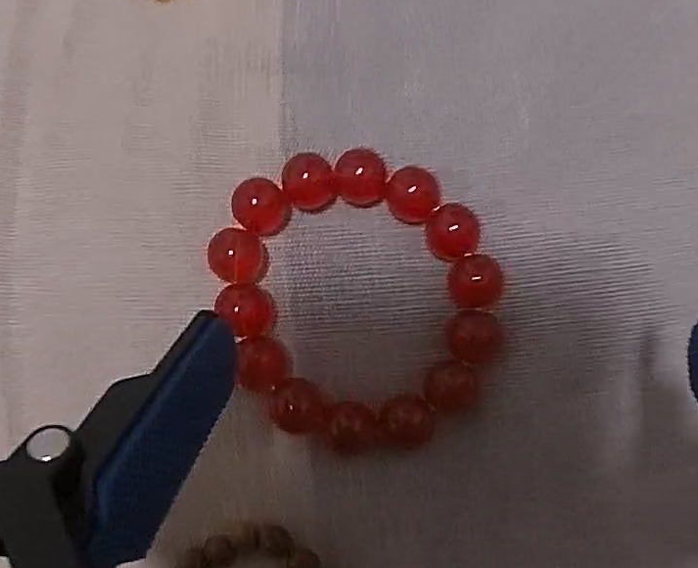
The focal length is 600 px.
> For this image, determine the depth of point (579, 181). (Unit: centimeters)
14 cm.
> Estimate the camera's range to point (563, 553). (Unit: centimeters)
13 cm.
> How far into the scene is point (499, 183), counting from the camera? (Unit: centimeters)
14 cm.
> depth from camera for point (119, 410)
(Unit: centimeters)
9 cm.
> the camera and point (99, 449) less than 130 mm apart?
Yes.
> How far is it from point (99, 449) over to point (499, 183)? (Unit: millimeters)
106 mm.
